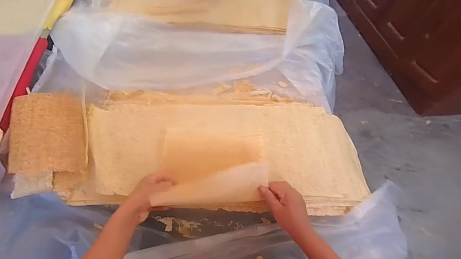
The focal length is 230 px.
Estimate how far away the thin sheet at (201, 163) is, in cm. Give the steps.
Edge pixels: (161, 167), (268, 171)
Real span ~ 25.5 cm
Span in pixels = sqrt((268 - 161)**2 + (171 - 167)**2) = 107 px
Depth = focal length * real span / span in pixels = 230 * 25.5 / 107 = 54.8 cm
